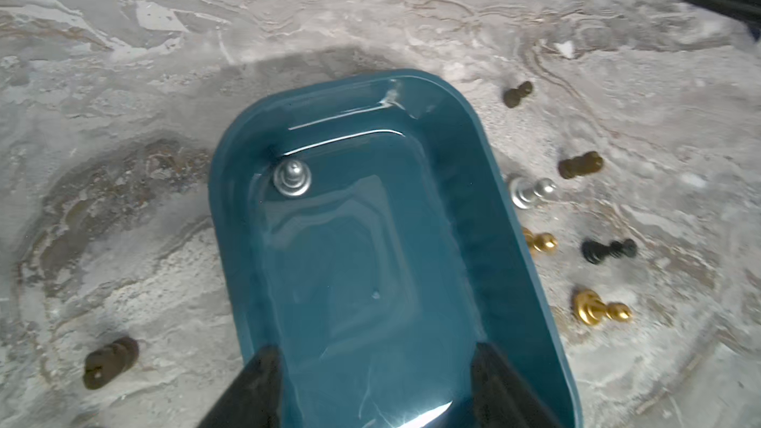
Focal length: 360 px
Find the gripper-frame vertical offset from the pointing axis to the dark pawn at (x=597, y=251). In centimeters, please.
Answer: Down: 10.5 cm.
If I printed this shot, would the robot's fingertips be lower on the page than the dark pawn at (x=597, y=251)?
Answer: Yes.
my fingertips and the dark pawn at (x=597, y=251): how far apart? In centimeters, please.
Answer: 26.4 cm.
